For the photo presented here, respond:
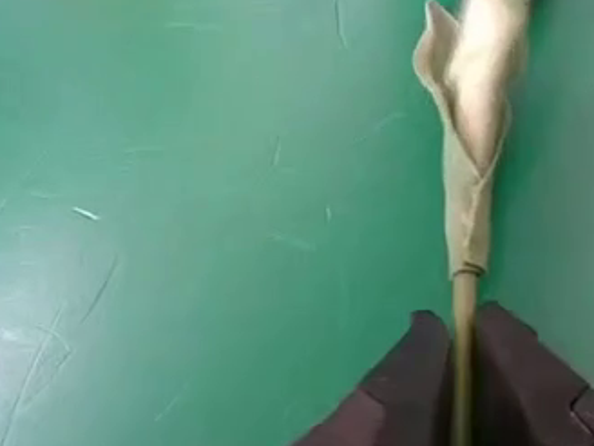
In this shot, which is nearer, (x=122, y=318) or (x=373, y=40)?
(x=122, y=318)

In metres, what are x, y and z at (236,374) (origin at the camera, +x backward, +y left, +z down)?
(-0.124, 0.012, 0.031)

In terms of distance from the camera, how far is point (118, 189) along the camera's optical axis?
173mm

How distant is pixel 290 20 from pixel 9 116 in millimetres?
99

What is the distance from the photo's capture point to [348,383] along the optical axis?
4.45 inches

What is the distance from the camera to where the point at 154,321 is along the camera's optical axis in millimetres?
140

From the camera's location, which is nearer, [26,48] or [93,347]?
[93,347]

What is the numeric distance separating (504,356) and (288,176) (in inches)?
3.35

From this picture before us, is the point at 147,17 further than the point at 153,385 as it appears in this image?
Yes

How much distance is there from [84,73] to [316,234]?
0.399ft

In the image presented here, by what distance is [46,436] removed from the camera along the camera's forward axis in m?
0.131

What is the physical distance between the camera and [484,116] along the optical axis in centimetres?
12.2

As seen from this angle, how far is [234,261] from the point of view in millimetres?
142

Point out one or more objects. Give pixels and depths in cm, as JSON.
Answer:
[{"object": "leaf", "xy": [477, 67], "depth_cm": 12.7}]

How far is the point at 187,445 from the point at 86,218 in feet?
0.251

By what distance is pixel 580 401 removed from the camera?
0.065 metres

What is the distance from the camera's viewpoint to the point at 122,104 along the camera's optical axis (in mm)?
198

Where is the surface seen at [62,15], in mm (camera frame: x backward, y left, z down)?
(-249, 89, -81)
